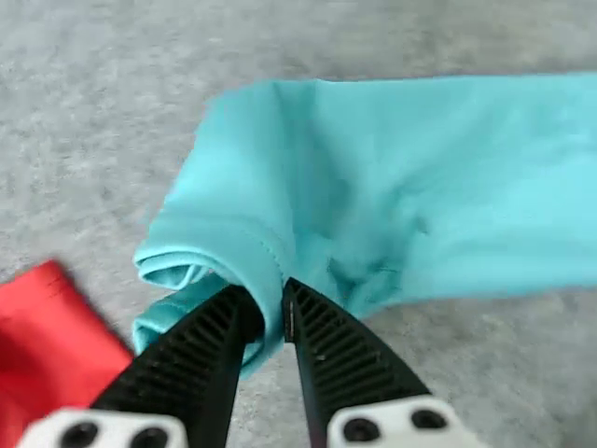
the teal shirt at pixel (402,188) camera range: 0.23 metres.
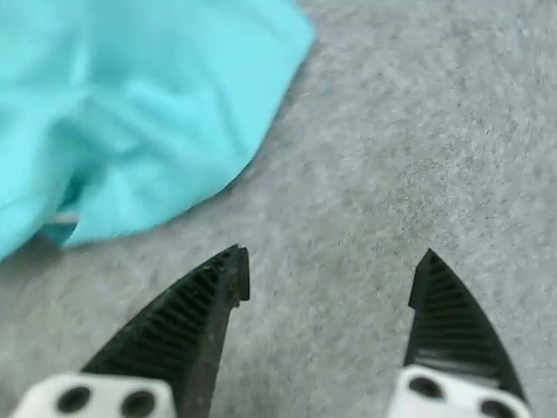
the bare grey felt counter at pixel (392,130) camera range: 0.25 metres.
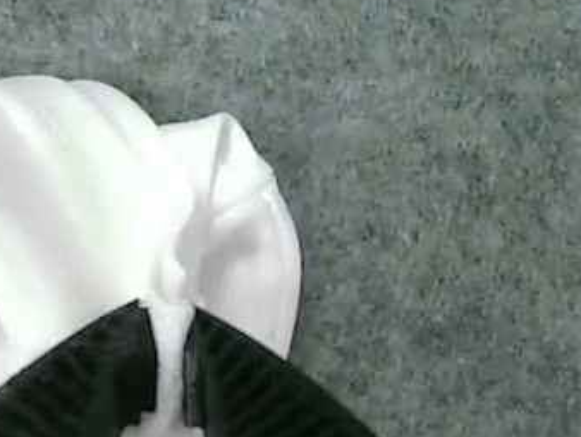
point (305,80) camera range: 0.18 metres.
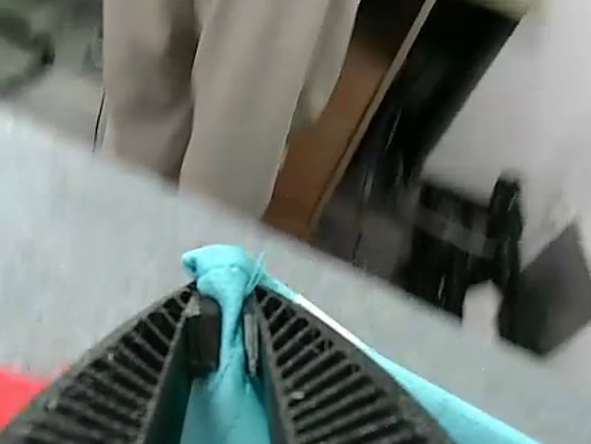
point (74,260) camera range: 0.53 metres.
